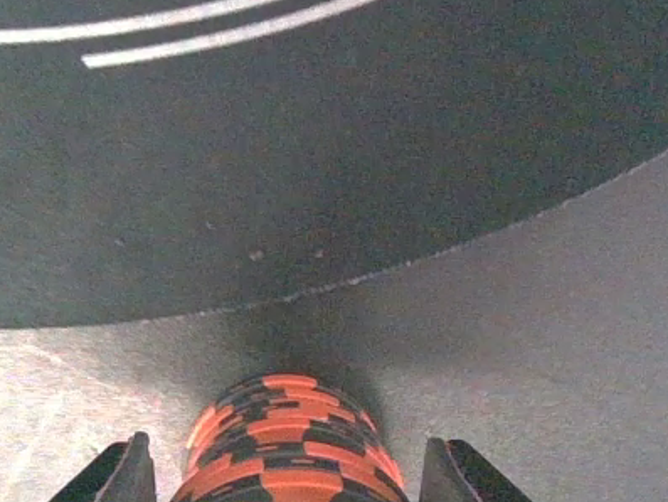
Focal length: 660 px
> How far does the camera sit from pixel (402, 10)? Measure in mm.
About 111 mm
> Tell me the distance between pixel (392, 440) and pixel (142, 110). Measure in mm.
About 80 mm
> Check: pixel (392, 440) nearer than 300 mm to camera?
Yes
